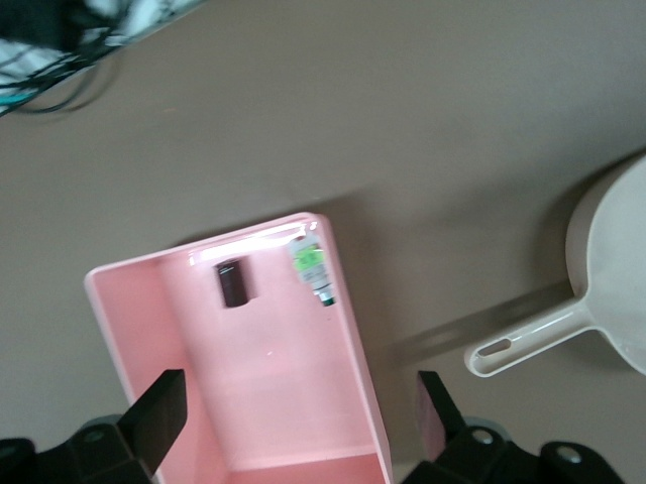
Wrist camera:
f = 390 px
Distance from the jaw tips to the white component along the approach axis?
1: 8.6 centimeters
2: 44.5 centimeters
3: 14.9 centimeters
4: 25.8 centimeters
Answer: 4: 25.8 centimeters
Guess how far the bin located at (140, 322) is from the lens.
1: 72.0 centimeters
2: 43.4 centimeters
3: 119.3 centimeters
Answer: 2: 43.4 centimeters
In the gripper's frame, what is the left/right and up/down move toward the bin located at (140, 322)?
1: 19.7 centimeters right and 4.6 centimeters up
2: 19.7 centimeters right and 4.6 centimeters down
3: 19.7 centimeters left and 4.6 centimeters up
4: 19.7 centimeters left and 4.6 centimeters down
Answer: 4: 19.7 centimeters left and 4.6 centimeters down
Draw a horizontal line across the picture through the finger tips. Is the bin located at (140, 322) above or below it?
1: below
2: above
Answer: 2: above
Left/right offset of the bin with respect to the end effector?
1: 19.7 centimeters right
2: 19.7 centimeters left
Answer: 2: 19.7 centimeters left
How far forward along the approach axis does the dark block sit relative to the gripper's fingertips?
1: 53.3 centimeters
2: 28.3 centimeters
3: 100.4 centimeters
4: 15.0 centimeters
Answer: 2: 28.3 centimeters
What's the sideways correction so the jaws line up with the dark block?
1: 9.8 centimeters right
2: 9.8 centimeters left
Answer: 2: 9.8 centimeters left
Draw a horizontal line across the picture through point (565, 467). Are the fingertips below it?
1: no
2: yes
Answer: 1: no
